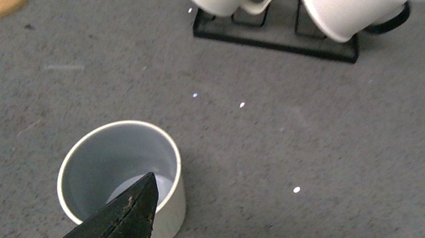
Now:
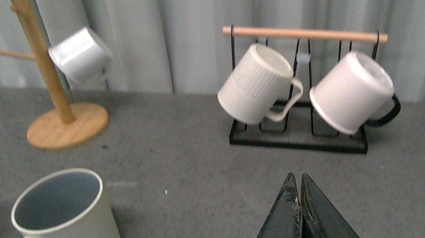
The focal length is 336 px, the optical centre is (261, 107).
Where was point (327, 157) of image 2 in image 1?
[309, 63]
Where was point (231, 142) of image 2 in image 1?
[195, 34]
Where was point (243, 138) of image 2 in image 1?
[211, 30]
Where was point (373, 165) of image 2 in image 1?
[360, 78]
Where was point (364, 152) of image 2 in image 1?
[353, 62]
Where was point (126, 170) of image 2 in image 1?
[59, 61]
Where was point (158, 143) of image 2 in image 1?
[101, 27]
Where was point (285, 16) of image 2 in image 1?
out of view
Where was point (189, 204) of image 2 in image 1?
[140, 113]
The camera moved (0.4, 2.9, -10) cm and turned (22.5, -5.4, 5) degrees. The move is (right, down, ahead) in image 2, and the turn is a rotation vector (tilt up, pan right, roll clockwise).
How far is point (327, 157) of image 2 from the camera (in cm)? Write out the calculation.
Match in image 1: (309, 63)
Lens distortion: small
With the camera's turn undone = (309, 63) rotated by (-22.5, 5.4, -5) degrees = (346, 192)
Parallax in y = 192 - 157 = 35 px
Pixels from centre = 192 - 107 = 85 px
Depth = (focal length * move down - pixels from centre * move ahead) / parallax = (336 * 2.9 - 85 * (-10)) / 35 = (974.4 - (-850)) / 35 = 1824.4 / 35 = 52.1 cm
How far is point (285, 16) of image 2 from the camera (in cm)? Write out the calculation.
Match in image 1: out of view, so can't triangulate
Estimated depth: about 61.3 cm
